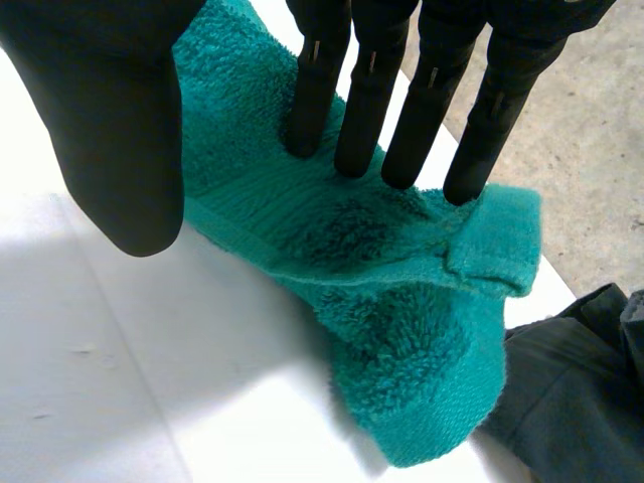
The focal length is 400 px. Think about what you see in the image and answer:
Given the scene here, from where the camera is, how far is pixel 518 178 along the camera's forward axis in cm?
53.9

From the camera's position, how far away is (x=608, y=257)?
495 millimetres

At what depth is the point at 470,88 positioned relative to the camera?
0.581m

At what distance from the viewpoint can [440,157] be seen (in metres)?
0.433

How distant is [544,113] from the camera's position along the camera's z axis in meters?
0.518

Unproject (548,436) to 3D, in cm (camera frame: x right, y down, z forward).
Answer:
(9.1, 7.8, 15.5)

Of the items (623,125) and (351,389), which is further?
(623,125)

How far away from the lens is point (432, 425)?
0.418 ft

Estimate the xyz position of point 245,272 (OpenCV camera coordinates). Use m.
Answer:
(-0.026, 0.012, 0.140)

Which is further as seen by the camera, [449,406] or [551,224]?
[551,224]

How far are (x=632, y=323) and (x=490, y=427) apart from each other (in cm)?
7.2

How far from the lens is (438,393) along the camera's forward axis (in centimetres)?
12.6

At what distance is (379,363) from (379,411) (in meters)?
0.015

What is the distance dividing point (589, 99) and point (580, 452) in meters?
0.483

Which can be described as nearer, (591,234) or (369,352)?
(369,352)

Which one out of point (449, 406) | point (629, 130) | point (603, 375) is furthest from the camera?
point (629, 130)

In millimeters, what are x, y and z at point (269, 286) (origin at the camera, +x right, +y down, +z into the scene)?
(-18, 17, 144)

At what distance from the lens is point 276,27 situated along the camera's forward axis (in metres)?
0.336

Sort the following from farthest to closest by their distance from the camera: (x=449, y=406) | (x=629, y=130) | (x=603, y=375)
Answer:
(x=629, y=130)
(x=603, y=375)
(x=449, y=406)

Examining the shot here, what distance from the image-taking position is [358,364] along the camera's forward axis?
0.137 metres

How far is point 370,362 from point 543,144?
50.6 centimetres

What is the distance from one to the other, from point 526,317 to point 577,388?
0.686 feet
